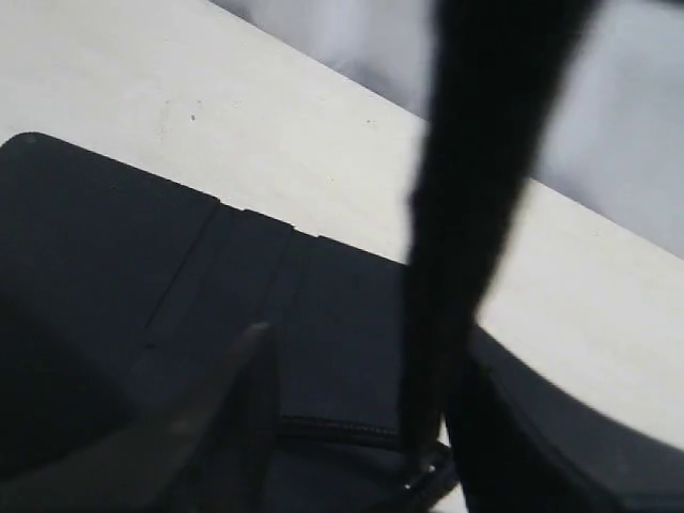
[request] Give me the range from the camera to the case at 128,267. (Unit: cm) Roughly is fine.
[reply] 23
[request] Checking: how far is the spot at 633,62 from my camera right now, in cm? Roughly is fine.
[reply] 38
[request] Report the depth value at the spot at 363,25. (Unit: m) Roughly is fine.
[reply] 0.46
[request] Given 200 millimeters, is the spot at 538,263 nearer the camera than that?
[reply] nope
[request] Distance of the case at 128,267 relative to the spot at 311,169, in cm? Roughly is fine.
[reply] 19
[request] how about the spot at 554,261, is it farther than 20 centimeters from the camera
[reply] yep
